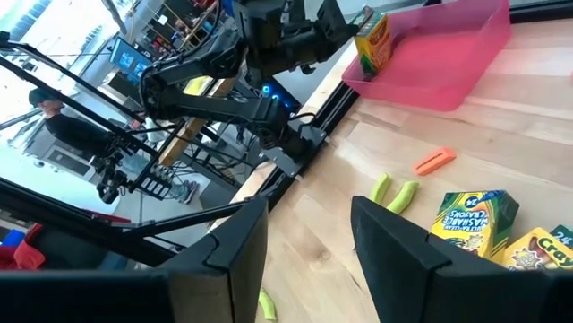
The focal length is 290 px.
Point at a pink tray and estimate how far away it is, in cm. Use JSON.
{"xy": [450, 36], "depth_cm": 55.0}
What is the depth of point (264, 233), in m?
0.096
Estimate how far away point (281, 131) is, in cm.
60.4
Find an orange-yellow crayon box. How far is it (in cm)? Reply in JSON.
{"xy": [538, 251], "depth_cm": 27.3}
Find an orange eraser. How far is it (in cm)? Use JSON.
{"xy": [442, 156], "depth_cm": 41.5}
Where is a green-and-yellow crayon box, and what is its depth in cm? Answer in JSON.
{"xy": [476, 215], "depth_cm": 31.3}
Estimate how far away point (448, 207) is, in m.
0.348
